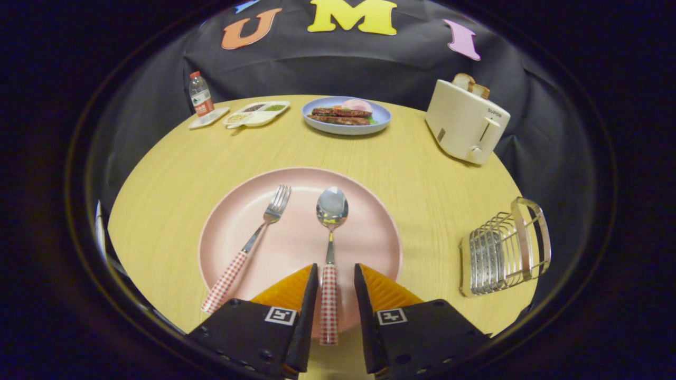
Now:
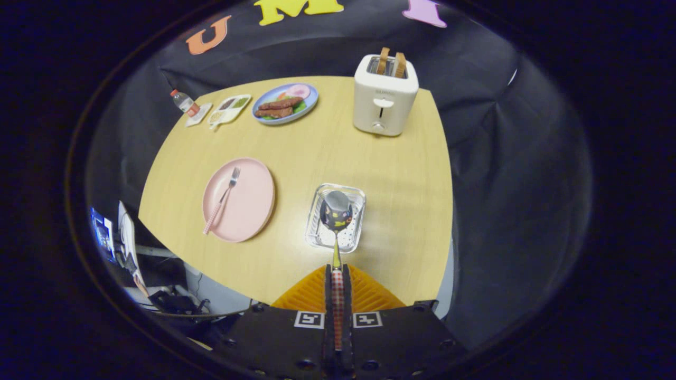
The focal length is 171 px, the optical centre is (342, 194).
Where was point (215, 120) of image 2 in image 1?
[235, 121]
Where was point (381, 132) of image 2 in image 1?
[470, 159]
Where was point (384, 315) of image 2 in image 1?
on the gripper
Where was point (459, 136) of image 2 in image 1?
hidden
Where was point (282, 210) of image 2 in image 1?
[404, 268]
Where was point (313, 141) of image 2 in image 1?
[409, 162]
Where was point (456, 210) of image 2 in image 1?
hidden
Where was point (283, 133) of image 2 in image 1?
[358, 147]
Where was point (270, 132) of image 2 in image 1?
[335, 144]
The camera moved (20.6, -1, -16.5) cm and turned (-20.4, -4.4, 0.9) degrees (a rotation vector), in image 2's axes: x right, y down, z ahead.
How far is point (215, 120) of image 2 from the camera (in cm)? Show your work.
In image 1: (235, 121)
Lens distortion: too large to triangulate
Estimated depth ≈ 42.0 cm
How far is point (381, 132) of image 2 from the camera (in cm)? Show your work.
In image 1: (470, 159)
Lens distortion: too large to triangulate
Estimated depth ≈ 37.2 cm
